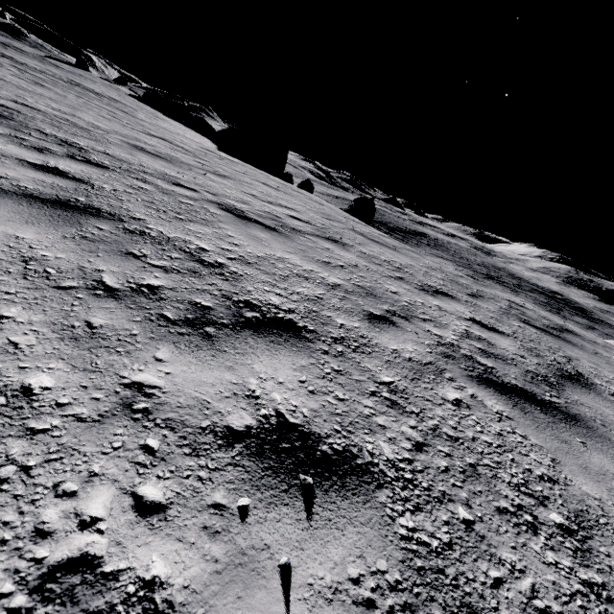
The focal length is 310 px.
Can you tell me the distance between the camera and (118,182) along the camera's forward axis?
13.1ft

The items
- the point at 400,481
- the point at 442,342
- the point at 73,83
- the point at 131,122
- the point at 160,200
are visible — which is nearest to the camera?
the point at 400,481

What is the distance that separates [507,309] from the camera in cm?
647

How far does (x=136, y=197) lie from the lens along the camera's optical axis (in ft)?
12.3

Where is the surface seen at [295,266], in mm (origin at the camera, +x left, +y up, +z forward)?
(142, 482, 3629)

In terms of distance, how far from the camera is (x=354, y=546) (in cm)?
109

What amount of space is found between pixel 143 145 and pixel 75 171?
4.71 metres

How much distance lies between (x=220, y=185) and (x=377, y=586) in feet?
22.9

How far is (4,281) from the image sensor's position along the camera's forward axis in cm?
162

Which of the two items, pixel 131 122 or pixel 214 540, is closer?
pixel 214 540

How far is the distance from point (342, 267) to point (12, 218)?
11.1ft

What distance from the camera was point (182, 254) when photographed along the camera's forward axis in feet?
9.02

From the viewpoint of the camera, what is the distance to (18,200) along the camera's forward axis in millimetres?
2494

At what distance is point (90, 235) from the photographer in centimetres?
243

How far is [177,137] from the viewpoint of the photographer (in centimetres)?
1295

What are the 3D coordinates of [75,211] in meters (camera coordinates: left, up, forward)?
(2.05, 0.84, 2.72)

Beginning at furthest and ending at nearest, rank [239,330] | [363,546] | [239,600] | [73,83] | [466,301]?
[73,83] → [466,301] → [239,330] → [363,546] → [239,600]

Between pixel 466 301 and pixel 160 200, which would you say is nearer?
pixel 160 200

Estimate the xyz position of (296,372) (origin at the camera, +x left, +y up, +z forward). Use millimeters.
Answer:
(61, -396, 1852)

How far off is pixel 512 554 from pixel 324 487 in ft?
2.82

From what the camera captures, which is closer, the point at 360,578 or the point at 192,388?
the point at 360,578

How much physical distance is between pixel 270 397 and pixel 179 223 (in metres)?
2.67

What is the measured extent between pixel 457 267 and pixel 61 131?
187 ft
